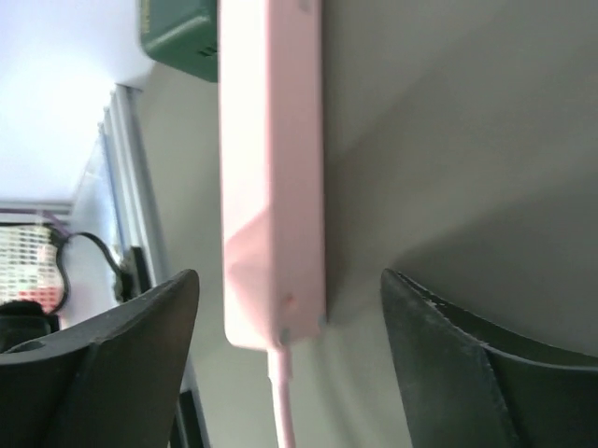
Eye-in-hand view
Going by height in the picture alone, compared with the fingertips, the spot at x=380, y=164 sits higher.
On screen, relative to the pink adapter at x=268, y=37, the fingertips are lower.
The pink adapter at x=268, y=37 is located 9.5 cm from the end effector's fingertips.
